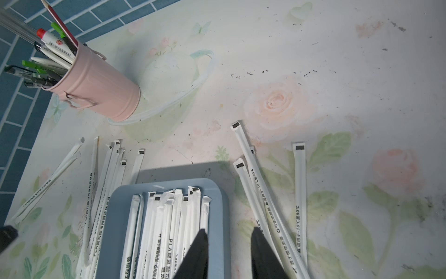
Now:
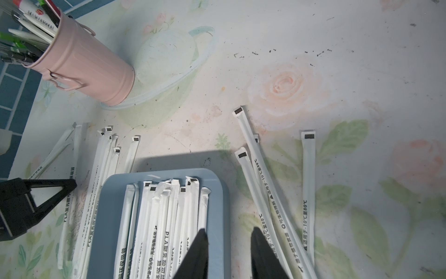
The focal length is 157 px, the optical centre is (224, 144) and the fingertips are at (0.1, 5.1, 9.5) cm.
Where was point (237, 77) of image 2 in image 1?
[234, 95]
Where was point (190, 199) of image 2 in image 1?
[192, 207]
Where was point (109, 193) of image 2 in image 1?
[116, 203]
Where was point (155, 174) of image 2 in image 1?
[159, 184]
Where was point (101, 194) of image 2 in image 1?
[108, 204]
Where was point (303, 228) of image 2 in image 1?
[297, 232]
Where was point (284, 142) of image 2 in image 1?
[277, 153]
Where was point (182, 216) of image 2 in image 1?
[185, 224]
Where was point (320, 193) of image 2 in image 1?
[311, 199]
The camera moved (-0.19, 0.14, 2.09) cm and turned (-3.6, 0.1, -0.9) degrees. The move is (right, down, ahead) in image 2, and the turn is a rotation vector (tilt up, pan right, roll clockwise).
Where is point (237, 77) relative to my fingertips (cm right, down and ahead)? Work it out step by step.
Same point in image 1: (234, 95)
Lens distortion: small
With the camera's turn undone = (234, 95) rotated by (3.6, -0.1, 0.9) degrees = (235, 84)
Shift in y = 84 - 77 = 7 px, too small to triangulate
Estimated depth ≈ 24.3 cm
Right of the camera ≈ 1.9 cm
Down from the camera ≈ -9.6 cm
Offset = (right, down, depth) - fingertips = (1.9, -9.6, 24.3) - (0.1, 5.1, 9.5) = (1.8, -14.7, 14.8) cm
Between the fingers? no
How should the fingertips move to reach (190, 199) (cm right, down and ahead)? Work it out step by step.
Same point in image 1: (192, 207)
Lens distortion: small
With the camera's turn undone = (192, 207) rotated by (3.6, -0.1, 0.9) degrees = (192, 195)
Shift in y = 195 - 199 = -4 px, too small to triangulate
Estimated depth ≈ 21.0 cm
Right of the camera ≈ -4.6 cm
Down from the camera ≈ 6.8 cm
Offset = (right, down, depth) - fingertips = (-4.6, 6.8, 21.0) - (0.1, 5.1, 9.5) = (-4.7, 1.7, 11.5) cm
Between the fingers? no
